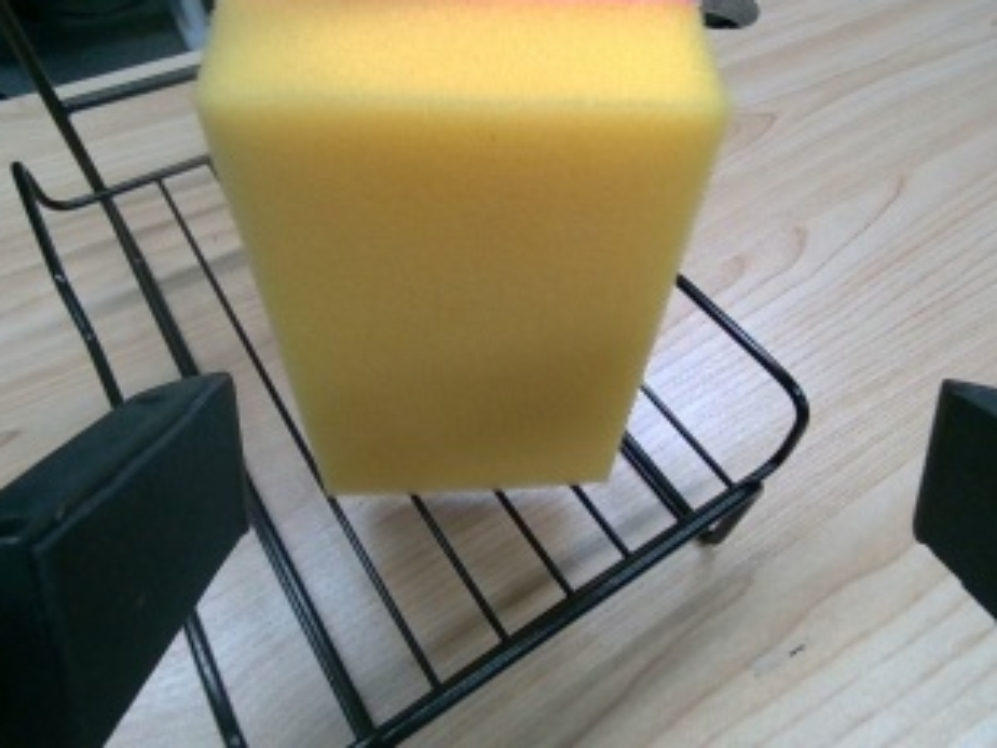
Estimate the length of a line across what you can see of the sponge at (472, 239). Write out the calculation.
Physical size: about 6.6 cm
Opposite edges: (241, 230), (684, 248)
Size in the image = sqrt((684 - 241)^2 + (248 - 230)^2) = 443 px
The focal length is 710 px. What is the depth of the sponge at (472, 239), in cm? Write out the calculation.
Distance = focal length * physical size / size in the image = 710 * 6.6 / 443 = 10.6 cm
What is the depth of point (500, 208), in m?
0.100
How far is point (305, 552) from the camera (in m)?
0.198
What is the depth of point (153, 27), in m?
1.483
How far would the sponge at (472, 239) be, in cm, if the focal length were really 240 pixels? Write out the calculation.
Distance = focal length * physical size / size in the image = 240 * 6.6 / 443 = 3.6 cm
